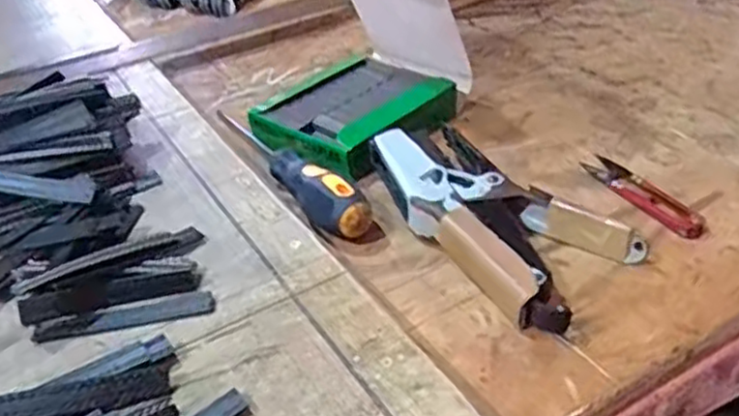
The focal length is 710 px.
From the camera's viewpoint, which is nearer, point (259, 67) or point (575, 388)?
point (575, 388)

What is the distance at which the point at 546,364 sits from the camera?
0.36m

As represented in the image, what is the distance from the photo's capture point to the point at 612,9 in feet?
2.42

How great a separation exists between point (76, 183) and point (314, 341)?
0.691 feet

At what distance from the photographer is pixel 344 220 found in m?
0.43

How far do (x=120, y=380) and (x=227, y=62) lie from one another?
0.45 meters

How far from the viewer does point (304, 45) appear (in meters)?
0.72

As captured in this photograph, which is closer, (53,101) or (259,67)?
(53,101)

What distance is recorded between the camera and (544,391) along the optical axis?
34.3 cm

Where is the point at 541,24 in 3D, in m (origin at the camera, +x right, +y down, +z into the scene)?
(0.175, -0.186, 0.724)

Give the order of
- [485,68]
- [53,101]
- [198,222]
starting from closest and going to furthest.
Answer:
[198,222] → [53,101] → [485,68]

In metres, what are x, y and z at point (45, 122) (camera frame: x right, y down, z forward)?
(-0.217, -0.057, 0.478)

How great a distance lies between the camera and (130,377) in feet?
1.08

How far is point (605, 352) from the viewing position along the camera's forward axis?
0.36 metres

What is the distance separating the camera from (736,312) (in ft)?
1.24

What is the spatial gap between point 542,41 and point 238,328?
45.6cm

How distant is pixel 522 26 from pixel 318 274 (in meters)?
0.44

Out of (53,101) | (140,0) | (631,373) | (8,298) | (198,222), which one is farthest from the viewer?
(140,0)

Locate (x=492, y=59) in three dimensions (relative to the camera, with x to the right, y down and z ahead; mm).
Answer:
(114, -138, 661)

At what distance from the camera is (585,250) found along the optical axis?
423 mm

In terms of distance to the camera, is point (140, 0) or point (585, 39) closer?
point (585, 39)

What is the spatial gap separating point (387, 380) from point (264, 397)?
2.23 inches

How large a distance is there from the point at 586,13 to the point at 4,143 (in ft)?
1.83
